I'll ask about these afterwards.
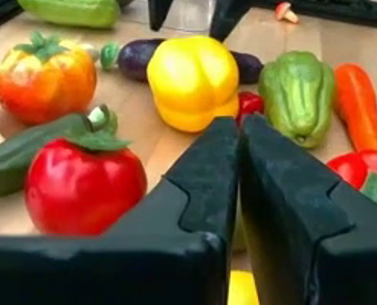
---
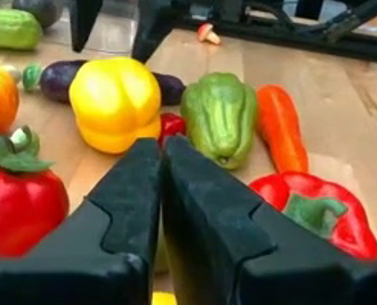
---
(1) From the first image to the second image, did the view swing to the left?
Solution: No.
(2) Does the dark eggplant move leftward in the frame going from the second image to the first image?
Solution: No.
